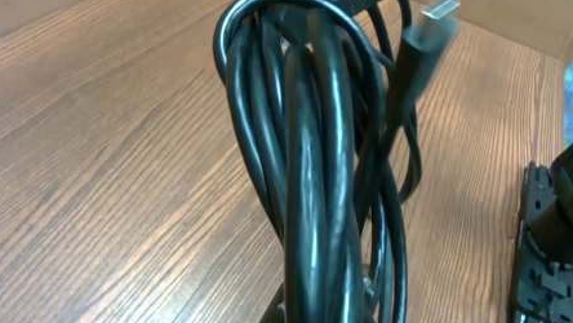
[request] What's the front-to-back distance from the surface at x=132, y=268 to the surface at x=571, y=41, relative to the camera?
[reply] 39.9 cm
[request] The surface at x=50, y=61 and the surface at x=541, y=248: which of them is farther from the lens?
[reply] The surface at x=50, y=61
[request] How much farther than the surface at x=52, y=291 is the surface at x=103, y=62 from the camera?
[reply] 22.1 cm
